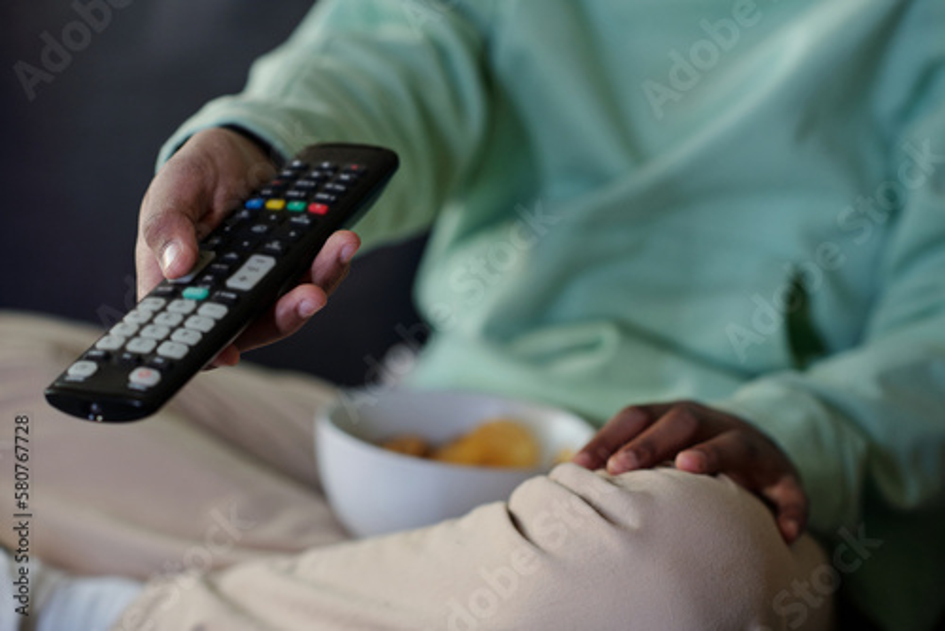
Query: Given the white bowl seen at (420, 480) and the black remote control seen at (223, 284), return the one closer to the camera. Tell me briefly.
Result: Pretty sure it's the black remote control.
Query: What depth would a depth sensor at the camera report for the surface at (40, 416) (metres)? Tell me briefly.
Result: 0.901 m from the camera.
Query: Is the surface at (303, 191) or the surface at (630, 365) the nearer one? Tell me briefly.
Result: Closer: the surface at (303, 191)
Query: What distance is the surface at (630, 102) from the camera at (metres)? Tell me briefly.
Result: Looks like 1.085 m.
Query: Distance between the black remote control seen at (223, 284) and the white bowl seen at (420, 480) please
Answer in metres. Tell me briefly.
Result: approx 0.223 m
